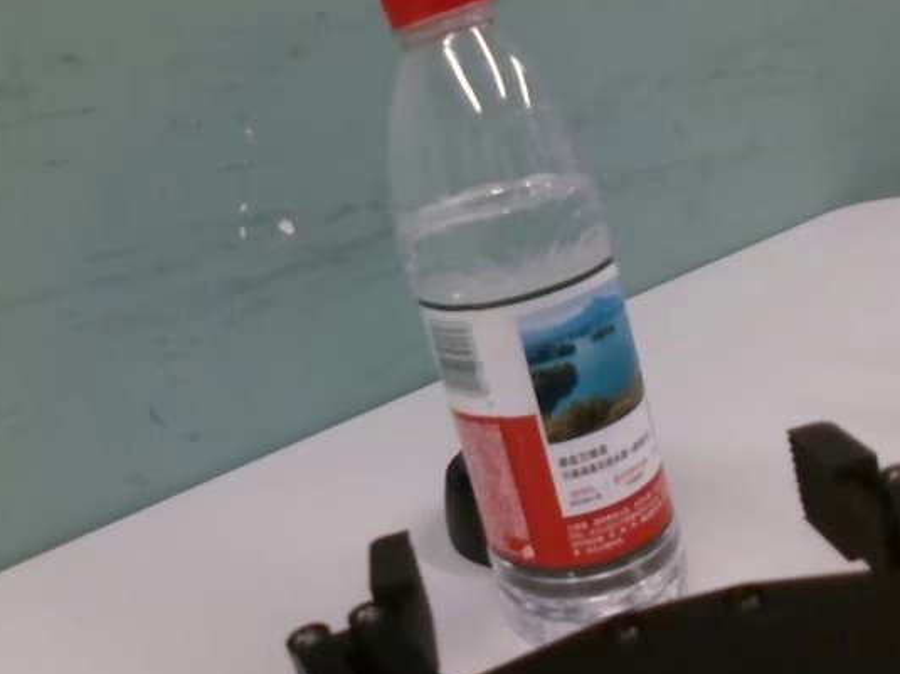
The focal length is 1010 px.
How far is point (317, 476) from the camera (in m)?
0.541
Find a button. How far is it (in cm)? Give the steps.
Location: (458, 500)
Opposite edges: (448, 464), (473, 562)
Size in pixels = √((473 - 448)² + (562 - 464)²) = 101 px
Physical size ≈ 4.1 cm
Distance from the camera = focal length · physical size / size in pixels = 1010 · 4.1 / 101 = 41.0 cm
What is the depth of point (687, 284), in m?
0.697
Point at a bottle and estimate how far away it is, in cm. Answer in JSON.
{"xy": [534, 342], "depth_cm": 29.3}
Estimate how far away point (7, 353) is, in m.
0.522
